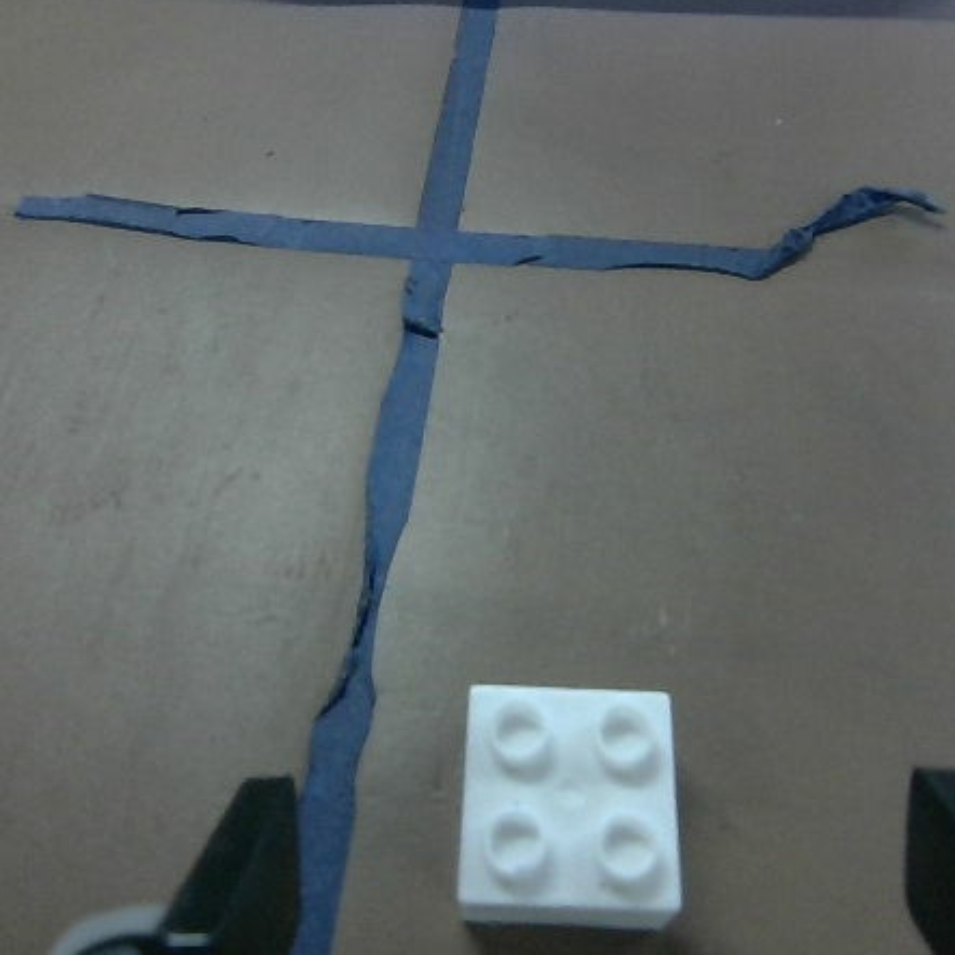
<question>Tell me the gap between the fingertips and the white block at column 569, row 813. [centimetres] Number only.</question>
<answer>1.2</answer>
